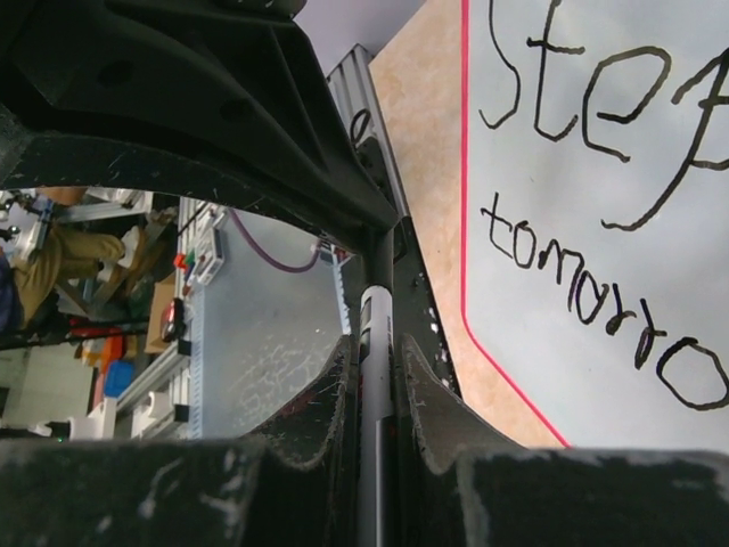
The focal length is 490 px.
pixel (494, 304) distance from lens:
0.35 m
pixel (590, 120) range from camera:
0.21 m
pixel (565, 264) depth value:
0.26 m
distance camera to pixel (589, 209):
0.23 m
which farther pixel (625, 210) vs pixel (145, 226):
Pixel (145, 226)
pixel (494, 304) distance from pixel (1, 269):
2.80 m
